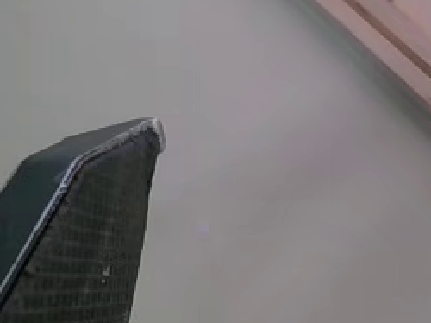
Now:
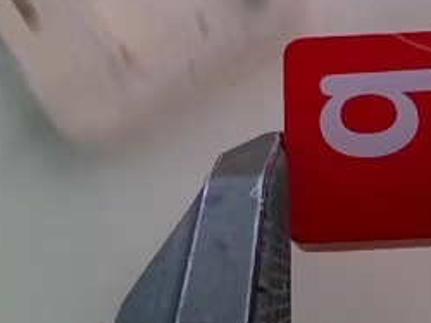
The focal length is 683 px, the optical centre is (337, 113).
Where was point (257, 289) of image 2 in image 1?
on the gripper
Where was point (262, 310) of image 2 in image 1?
on the gripper
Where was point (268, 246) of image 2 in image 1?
on the gripper
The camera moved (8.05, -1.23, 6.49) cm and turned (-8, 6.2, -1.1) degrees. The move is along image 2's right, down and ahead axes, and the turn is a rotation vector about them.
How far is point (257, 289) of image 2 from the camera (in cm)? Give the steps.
Match in image 1: it moves with the camera, so can't triangulate
Depth by eye: about 6.5 cm
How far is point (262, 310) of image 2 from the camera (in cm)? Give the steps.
Match in image 1: it moves with the camera, so can't triangulate
Depth by eye: about 6.5 cm
